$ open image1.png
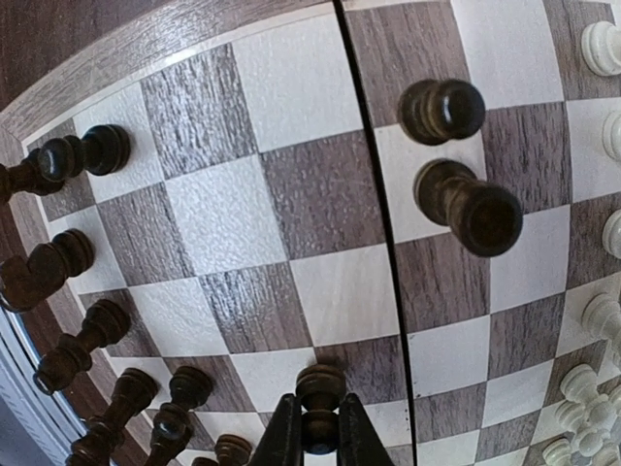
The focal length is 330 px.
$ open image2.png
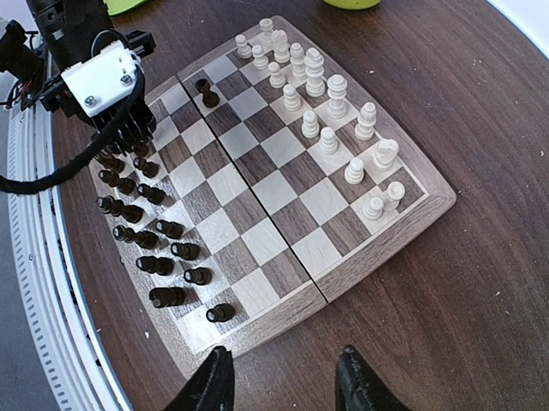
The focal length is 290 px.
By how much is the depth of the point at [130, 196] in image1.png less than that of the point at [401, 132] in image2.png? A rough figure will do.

15 cm

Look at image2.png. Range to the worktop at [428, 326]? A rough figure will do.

22 cm

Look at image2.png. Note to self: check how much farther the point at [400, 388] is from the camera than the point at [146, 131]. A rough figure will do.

5 cm

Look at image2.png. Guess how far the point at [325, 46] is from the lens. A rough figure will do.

31 cm

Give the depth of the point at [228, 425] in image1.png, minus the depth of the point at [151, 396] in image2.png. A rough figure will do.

-12 cm

